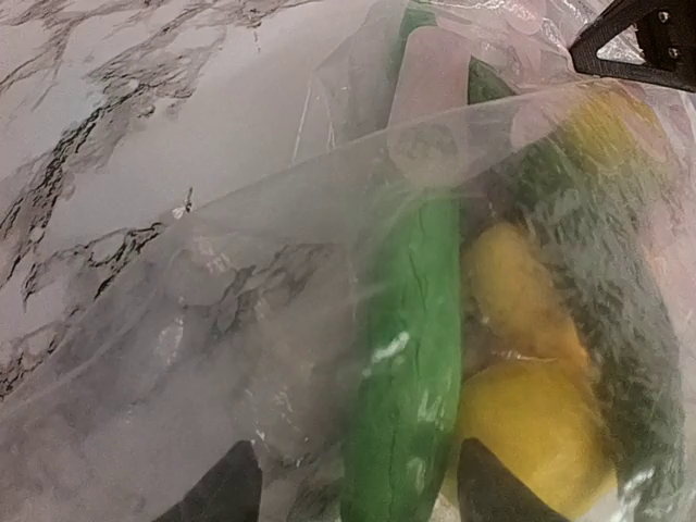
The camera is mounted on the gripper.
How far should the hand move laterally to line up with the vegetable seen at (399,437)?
right by 1.1 centimetres
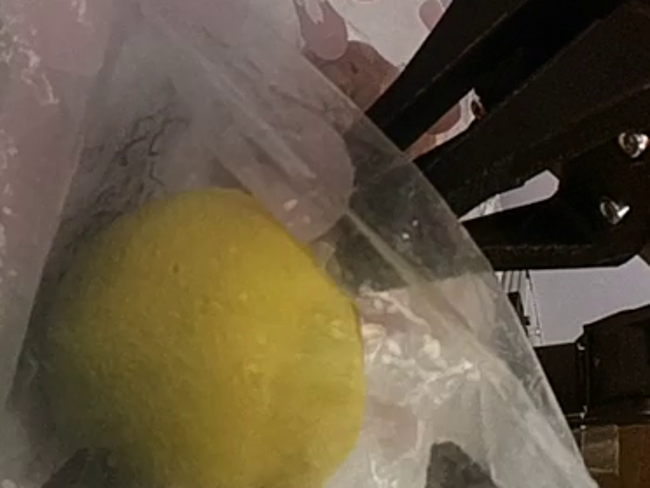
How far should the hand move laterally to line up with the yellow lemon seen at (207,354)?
left by 1.0 centimetres
